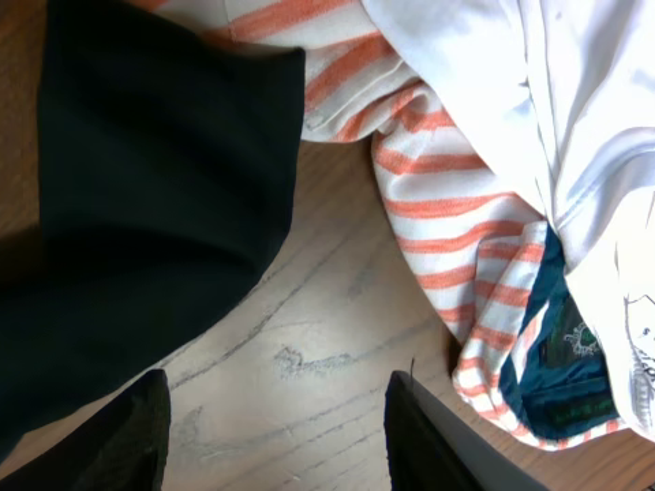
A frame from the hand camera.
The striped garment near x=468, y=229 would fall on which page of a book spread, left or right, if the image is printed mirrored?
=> Left.
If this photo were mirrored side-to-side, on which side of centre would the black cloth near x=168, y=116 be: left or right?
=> Right.
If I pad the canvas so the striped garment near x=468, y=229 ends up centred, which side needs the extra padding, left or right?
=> Right.
